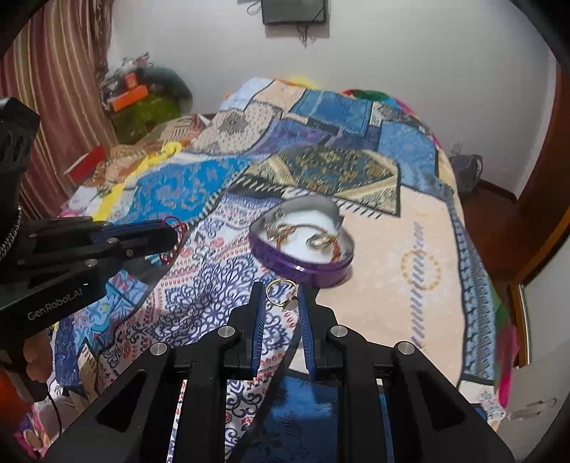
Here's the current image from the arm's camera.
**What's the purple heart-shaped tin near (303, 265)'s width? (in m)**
Approximately 0.088 metres

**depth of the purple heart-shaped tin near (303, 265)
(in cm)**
Approximately 18.3 centimetres

